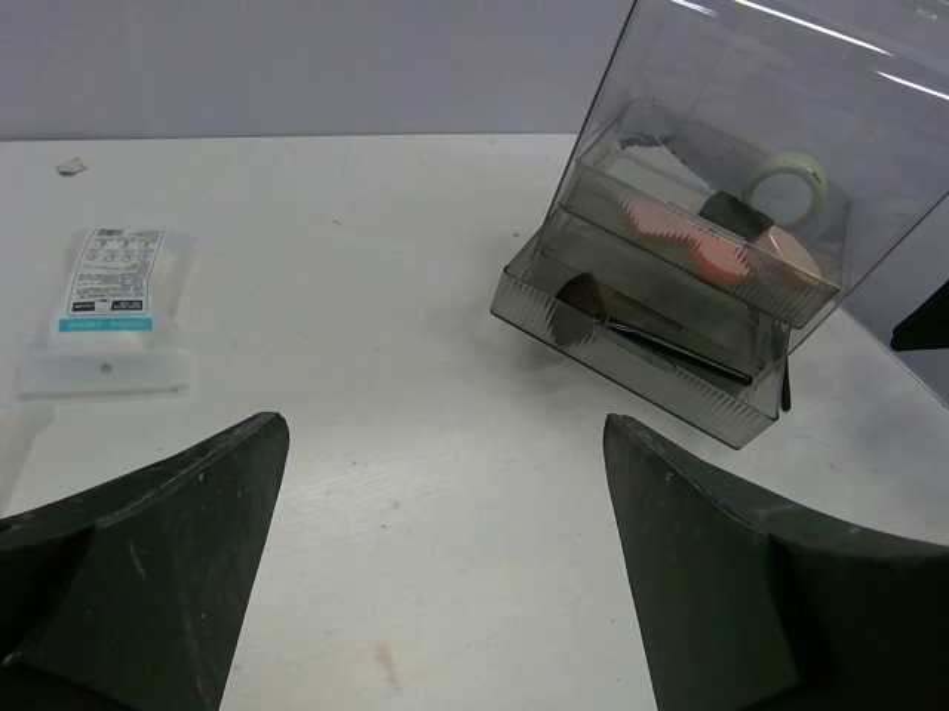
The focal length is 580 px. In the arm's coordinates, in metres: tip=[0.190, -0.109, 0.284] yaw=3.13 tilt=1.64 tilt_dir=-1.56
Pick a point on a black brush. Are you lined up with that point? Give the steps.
Black brush: at (582, 295)
Spot straight below the gripper: (340, 694)
Gap right in the picture ~ 0.156 m
Gap up in the picture ~ 0.306 m
Picture right, in the arm's axes = (cos(yaw), sin(yaw)) = (cos(3.13), sin(3.13)) = (-1.000, 0.012)
Picture up, in the arm's axes = (-sin(yaw), cos(yaw)) = (-0.012, -1.000)
Move = gap right * picture right + gap up * picture up = 0.156 * (-1.000, 0.012) + 0.306 * (-0.012, -1.000) = (-0.160, -0.304) m
Target = tip + move = (0.190, -0.109) + (-0.160, -0.304) = (0.030, -0.413) m
Distance to move = sqrt((-0.160)**2 + (-0.304)**2) = 0.344 m
Lined up (within 0.02 m)? 0.344 >= 0.02, so no
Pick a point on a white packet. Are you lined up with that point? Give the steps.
White packet: at (110, 341)
Spot straight below the gripper: (340, 694)
Gap right in the picture ~ -0.203 m
Gap up in the picture ~ 0.208 m
Picture right, in the arm's axes = (cos(yaw), sin(yaw)) = (cos(3.13), sin(3.13)) = (-1.000, 0.012)
Picture up, in the arm's axes = (-sin(yaw), cos(yaw)) = (-0.012, -1.000)
Move = gap right * picture right + gap up * picture up = -0.203 * (-1.000, 0.012) + 0.208 * (-0.012, -1.000) = (0.201, -0.210) m
Target = tip + move = (0.190, -0.109) + (0.201, -0.210) = (0.391, -0.319) m
Distance to move = sqrt(0.201**2 + (-0.210)**2) = 0.291 m
Lined up (within 0.02 m)? 0.291 >= 0.02, so no
